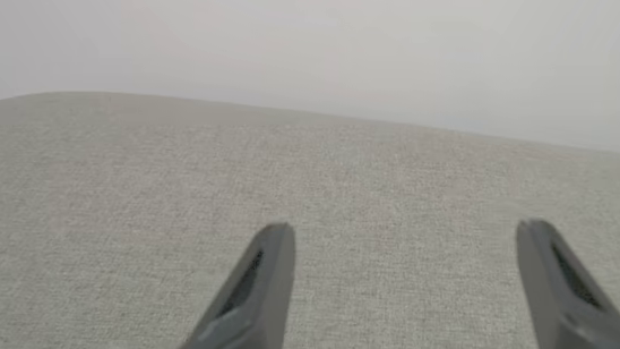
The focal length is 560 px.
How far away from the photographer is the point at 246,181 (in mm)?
389

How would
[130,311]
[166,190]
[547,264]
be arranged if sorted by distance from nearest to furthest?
[547,264]
[130,311]
[166,190]

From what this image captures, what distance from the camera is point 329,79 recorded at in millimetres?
673

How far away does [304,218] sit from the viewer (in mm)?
351

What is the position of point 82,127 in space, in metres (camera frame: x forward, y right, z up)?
(0.471, -0.174, 0.038)

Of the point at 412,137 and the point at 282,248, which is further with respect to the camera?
the point at 412,137

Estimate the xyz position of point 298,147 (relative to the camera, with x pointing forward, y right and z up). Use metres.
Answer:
(0.437, -0.009, 0.022)

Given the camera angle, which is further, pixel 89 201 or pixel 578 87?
pixel 578 87

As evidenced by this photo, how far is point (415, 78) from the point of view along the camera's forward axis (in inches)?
26.02

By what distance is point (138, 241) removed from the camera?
33.5 cm

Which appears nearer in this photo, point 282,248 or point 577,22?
point 282,248

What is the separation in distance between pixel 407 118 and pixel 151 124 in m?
0.323

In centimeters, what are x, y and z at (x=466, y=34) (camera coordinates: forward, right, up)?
(62.7, 17.9, 16.3)

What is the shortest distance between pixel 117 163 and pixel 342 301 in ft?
0.676

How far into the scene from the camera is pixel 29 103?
52.7 cm

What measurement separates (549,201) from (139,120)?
0.328 meters

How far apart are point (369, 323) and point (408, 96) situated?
0.438 metres

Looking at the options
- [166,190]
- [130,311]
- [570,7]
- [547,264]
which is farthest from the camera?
[570,7]

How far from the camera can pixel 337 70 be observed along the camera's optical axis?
0.667 metres

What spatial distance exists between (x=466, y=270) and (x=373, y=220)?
0.222 feet

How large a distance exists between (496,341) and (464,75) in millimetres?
444

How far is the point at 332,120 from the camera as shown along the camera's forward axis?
503mm

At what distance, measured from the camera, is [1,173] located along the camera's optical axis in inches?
16.01
